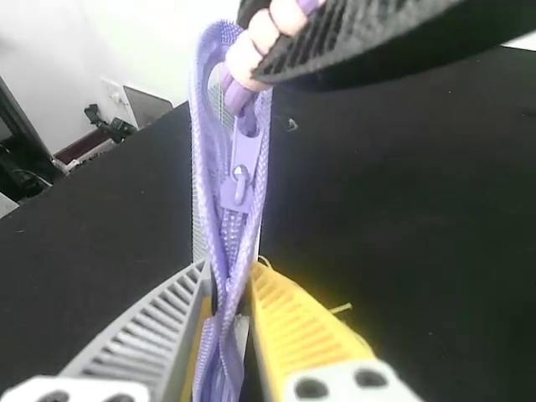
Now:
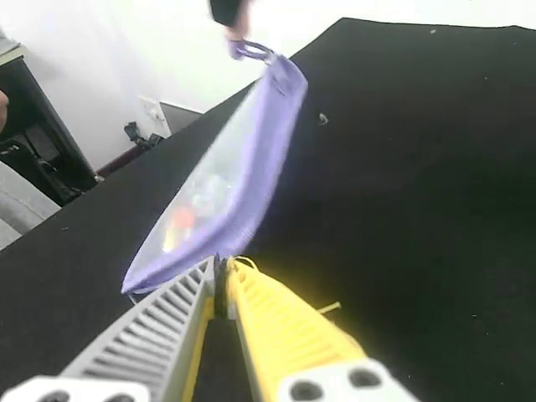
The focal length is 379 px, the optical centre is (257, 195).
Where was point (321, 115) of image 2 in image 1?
[290, 120]
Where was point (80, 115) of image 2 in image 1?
[37, 95]
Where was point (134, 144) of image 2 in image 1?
[95, 127]
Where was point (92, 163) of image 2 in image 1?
[49, 147]
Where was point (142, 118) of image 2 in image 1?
[104, 101]
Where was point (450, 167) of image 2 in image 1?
[413, 184]
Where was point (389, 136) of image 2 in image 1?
[356, 147]
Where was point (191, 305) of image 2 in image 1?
on the gripper
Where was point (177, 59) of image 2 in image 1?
[144, 42]
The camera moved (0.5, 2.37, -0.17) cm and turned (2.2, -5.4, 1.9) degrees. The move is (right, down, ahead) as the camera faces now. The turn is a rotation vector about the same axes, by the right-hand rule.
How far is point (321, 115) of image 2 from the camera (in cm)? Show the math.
In image 1: (290, 120)
Lens distortion: small
Corrected for the turn = (290, 120) rotated by (-2.2, 5.4, -1.9) degrees = (324, 133)
Parallax in y = 133 - 115 = 18 px
Pixels from centre = 133 - 195 = -62 px
Depth = (focal length × move down - pixels from centre × move ahead) / parallax = (379 × 2.37 - (-62) × (-0.17)) / 18 = (898.23 - 10.54) / 18 = 887.69 / 18 = 49.3 cm
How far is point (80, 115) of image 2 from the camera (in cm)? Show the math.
In image 1: (37, 95)
Lens distortion: small
Corrected for the turn = (37, 95) rotated by (-2.2, 5.4, -1.9) degrees = (81, 121)
Parallax in y = 121 - 115 = 6 px, too small to triangulate
Depth by eye ≈ 149.0 cm
